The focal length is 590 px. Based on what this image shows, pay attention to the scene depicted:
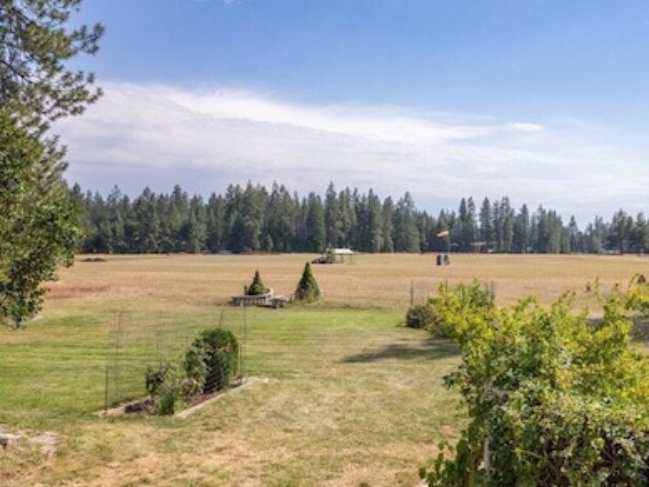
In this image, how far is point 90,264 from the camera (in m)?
80.9

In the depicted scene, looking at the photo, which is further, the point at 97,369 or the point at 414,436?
the point at 97,369

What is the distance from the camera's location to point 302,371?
1394 centimetres

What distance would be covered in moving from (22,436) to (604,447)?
784 cm

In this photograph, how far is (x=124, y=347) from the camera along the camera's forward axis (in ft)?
54.7

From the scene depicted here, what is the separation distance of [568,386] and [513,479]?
89 cm

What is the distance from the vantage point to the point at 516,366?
16.3 feet

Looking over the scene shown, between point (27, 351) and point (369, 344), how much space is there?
949cm

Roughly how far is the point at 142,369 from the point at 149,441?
16.1ft

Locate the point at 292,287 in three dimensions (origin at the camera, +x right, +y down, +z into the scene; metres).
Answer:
(-2.24, 3.32, 44.16)

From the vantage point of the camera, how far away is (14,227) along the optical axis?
798cm

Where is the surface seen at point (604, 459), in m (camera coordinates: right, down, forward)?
(1.82, 1.40, 3.60)

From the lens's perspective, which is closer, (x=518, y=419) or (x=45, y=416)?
(x=518, y=419)

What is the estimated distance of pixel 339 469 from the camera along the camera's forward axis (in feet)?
23.9

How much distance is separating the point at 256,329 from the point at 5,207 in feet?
45.7

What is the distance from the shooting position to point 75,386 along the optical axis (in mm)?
12344

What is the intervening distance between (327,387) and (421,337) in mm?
7951

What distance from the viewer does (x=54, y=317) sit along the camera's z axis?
25093 millimetres

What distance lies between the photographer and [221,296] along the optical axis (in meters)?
36.5

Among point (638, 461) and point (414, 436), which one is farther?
point (414, 436)

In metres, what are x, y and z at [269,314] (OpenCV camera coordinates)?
(-2.38, 3.19, 26.57)

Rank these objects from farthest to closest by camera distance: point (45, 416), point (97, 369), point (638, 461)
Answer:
point (97, 369) > point (45, 416) > point (638, 461)

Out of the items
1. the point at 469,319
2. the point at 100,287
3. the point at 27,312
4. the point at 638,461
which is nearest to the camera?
the point at 638,461
